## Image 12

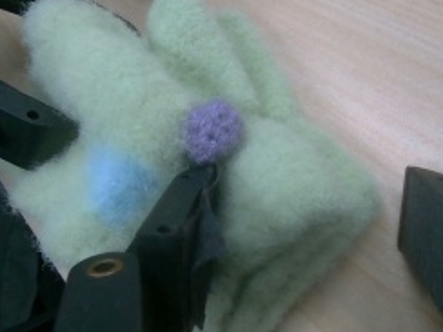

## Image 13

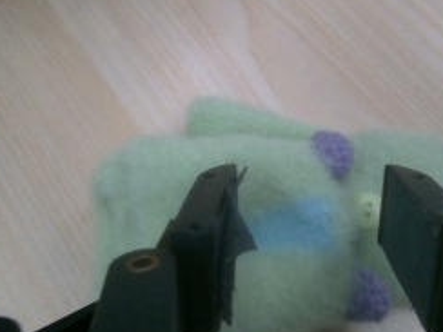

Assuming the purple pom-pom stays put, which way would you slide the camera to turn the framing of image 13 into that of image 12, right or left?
right

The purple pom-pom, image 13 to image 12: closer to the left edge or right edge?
left edge

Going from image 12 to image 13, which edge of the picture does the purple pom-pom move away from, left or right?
left

